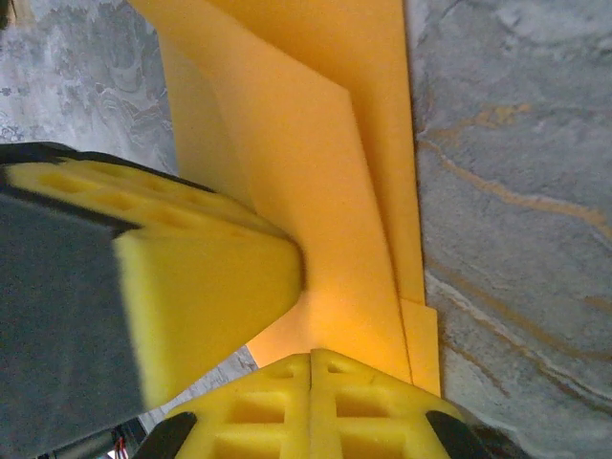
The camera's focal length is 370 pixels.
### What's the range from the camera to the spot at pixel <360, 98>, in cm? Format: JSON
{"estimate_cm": 6.6}

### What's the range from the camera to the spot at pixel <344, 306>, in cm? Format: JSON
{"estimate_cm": 8.0}

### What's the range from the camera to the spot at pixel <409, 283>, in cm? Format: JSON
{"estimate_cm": 6.8}

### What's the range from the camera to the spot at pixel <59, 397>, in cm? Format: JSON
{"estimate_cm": 6.9}

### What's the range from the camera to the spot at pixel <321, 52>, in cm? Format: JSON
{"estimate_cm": 7.0}

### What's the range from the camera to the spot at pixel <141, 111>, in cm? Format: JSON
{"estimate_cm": 15.8}

